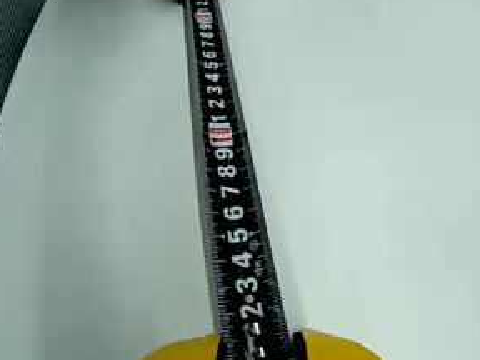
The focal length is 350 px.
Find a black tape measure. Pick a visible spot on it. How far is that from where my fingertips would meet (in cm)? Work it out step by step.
Where the fingertips would meet: at (271, 320), depth: about 12.5 cm
Black tape measure: at (255, 335), depth: about 11.2 cm
Ahead = object depth - fingertip depth = 11.2 - 12.5 = -1.3 cm
Right of the fingertips: about -0.6 cm
Down from the fingertips: about -0.1 cm
Straight-line distance = sqrt(ahead^2 + right^2 + down^2) = sqrt((-1.3)^2 + (-0.6)^2 + (-0.1)^2) = 1.4 cm
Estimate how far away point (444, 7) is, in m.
0.213
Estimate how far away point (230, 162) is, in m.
0.155
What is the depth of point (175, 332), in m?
0.127
